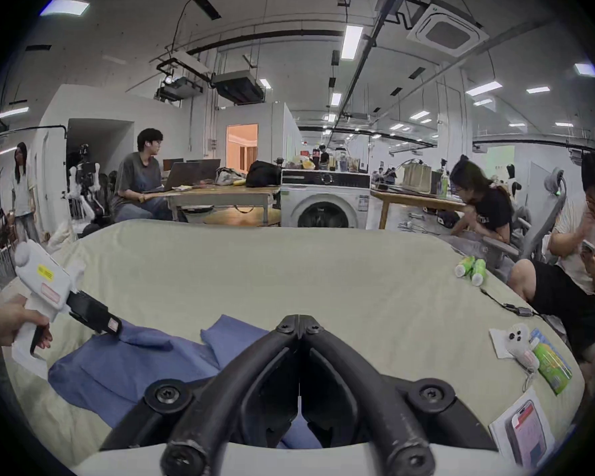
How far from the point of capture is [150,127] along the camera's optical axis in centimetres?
344.5

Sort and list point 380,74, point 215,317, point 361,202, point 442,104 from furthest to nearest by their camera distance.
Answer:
point 380,74
point 442,104
point 361,202
point 215,317

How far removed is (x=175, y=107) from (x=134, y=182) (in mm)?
5079

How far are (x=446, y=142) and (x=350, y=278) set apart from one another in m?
6.675

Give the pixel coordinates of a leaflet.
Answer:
(522, 429)

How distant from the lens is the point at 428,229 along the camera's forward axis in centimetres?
301.0

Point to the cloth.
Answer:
(134, 359)

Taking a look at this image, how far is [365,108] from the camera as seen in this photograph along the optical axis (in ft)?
21.880

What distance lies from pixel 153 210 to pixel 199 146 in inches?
191.52

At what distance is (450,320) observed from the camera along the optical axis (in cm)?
30.3

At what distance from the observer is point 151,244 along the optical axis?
0.634 m

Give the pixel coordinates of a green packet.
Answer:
(547, 359)

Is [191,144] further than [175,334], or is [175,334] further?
[191,144]

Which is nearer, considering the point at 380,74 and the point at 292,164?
the point at 292,164

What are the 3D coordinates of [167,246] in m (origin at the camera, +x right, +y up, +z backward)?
(-0.506, -0.036, -0.633)

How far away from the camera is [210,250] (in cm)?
62.8

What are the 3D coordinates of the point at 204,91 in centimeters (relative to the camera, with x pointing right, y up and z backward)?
(-291.5, 455.9, -431.5)

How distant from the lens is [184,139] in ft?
15.707

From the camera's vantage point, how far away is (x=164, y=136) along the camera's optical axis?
4.017 meters

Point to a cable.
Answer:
(509, 307)

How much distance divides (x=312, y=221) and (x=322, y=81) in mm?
7661
